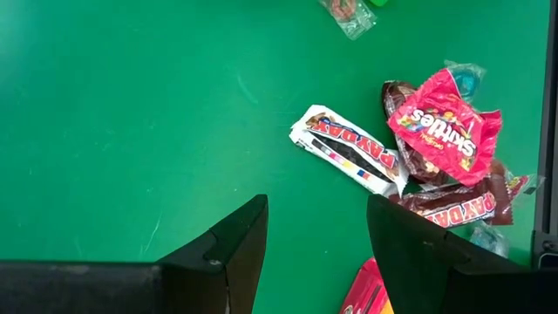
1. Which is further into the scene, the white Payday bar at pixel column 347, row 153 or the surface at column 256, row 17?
the surface at column 256, row 17
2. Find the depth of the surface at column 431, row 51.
271 millimeters
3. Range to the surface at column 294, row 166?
239 millimeters
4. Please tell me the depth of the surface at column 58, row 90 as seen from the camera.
250 millimeters
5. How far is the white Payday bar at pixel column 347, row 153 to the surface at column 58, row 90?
259 millimeters
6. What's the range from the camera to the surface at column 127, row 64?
258 millimeters
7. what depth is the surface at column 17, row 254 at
216 millimeters
